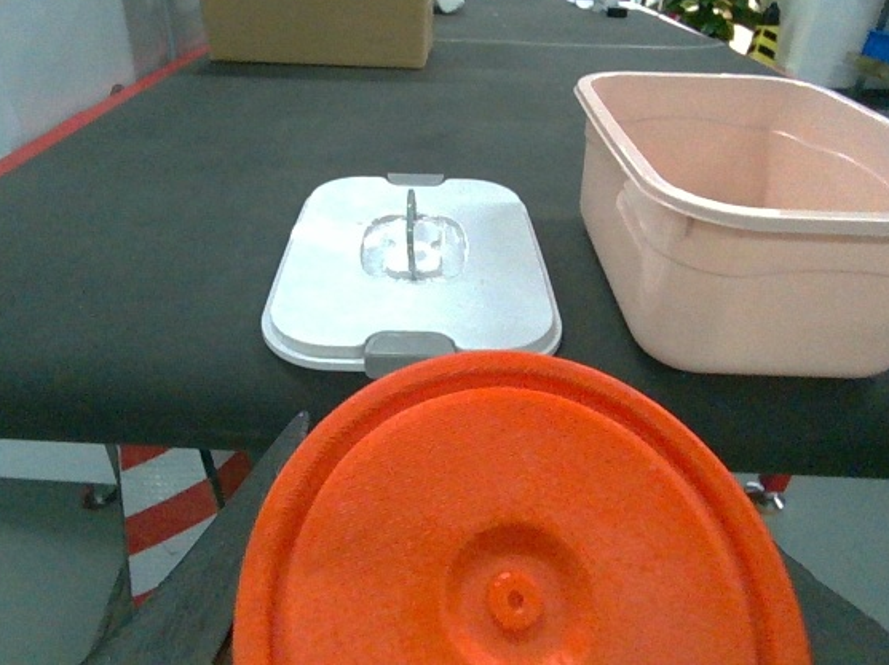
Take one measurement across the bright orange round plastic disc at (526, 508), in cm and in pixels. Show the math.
Real size ≈ 5.1 cm
Edge pixels: (262, 508), (754, 508)
Size in the image = 754 - 262 = 492 px
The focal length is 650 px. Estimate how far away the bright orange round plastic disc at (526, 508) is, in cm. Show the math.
Depth = focal length · real size / size in the image = 650 · 5.1 / 492 = 6.7 cm
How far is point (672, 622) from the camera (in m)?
0.063
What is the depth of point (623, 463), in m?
0.067
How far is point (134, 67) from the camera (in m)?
1.251
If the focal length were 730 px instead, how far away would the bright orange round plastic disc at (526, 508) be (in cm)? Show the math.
Depth = focal length · real size / size in the image = 730 · 5.1 / 492 = 7.6 cm
